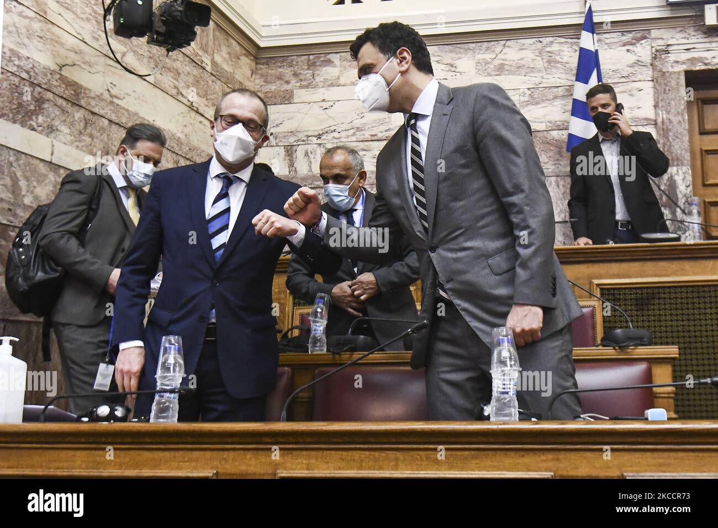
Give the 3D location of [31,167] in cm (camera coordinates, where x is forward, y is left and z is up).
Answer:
(403, 167, 49)

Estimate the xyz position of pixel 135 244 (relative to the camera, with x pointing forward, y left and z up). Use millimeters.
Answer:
(2297, 650, 55)

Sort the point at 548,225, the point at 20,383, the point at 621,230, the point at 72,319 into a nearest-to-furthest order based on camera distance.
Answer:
the point at 20,383 → the point at 548,225 → the point at 72,319 → the point at 621,230

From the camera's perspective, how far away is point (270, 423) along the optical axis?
1.36 m

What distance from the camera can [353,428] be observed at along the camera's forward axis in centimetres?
130

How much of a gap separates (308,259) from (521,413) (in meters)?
0.87

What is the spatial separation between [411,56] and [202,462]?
1.41 m

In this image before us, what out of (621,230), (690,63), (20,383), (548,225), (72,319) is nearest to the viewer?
(20,383)

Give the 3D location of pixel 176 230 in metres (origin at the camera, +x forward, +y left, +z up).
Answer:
(2.27, 0.52, 0.10)

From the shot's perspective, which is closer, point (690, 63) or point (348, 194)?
point (348, 194)

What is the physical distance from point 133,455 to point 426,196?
3.53 feet

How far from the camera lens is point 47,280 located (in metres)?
3.19

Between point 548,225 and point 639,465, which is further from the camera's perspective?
point 548,225

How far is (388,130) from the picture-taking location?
247 inches

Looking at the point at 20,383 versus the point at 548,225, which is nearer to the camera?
the point at 20,383

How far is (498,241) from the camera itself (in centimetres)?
206

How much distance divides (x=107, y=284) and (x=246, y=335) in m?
1.14

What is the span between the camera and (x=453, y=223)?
2.08 metres

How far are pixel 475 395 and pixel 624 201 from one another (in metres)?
3.16

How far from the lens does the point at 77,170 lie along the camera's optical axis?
3436mm

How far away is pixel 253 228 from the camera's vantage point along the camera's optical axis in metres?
2.29

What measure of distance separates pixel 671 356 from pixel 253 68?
5121mm

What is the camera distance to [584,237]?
4.70 meters
